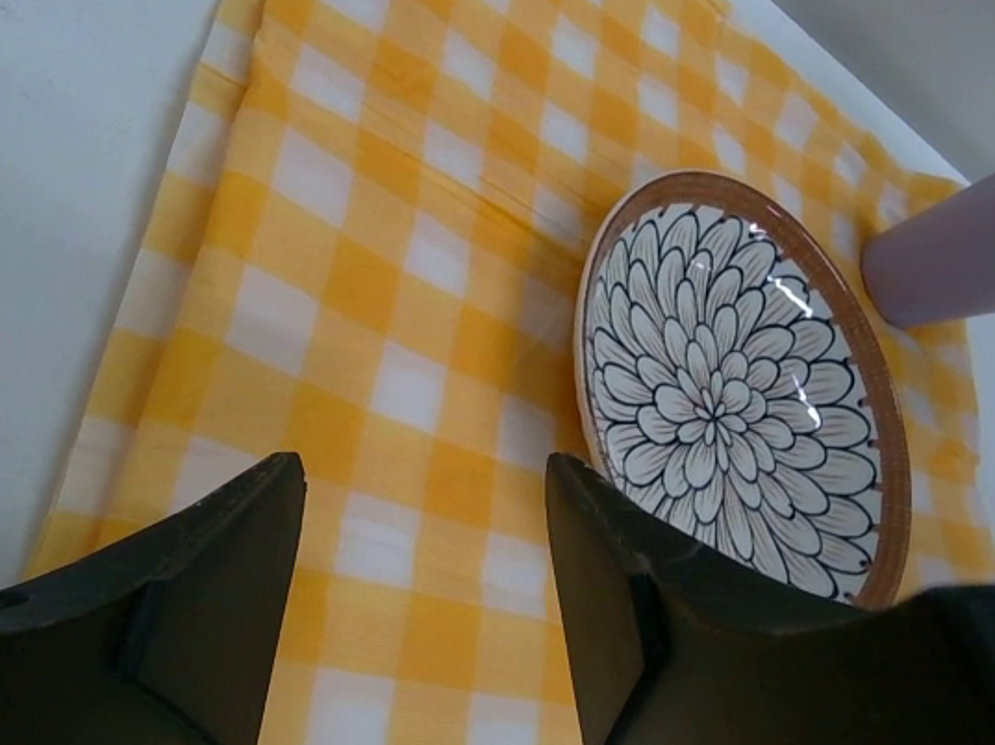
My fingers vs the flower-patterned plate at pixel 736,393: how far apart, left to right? It's 0.131 m to the right.
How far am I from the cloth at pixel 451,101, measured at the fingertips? About 0.183 m.
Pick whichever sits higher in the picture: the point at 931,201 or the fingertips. The point at 931,201 is higher in the picture.
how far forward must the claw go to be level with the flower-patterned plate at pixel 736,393 Roughly 0.124 m.
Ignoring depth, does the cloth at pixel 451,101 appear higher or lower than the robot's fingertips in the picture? In the picture, the cloth at pixel 451,101 appears higher than the robot's fingertips.
